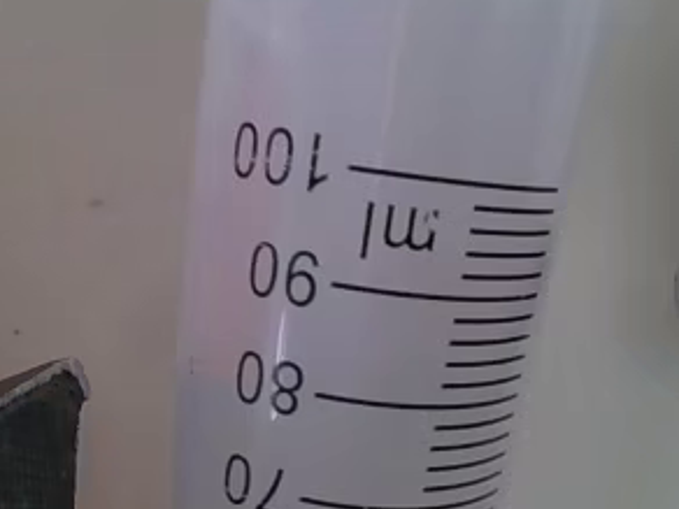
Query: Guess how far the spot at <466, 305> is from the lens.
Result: ~3.2 inches
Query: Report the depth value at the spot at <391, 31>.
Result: ~3.1 inches
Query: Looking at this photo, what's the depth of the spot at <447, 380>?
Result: ~3.3 inches
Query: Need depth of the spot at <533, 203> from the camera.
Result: ~3.3 inches
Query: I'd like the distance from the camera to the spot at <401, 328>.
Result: ~3.2 inches
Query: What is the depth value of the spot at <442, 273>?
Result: ~3.2 inches
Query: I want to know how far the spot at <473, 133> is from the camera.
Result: ~3.2 inches
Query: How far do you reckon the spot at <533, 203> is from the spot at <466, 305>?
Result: ~0.4 inches
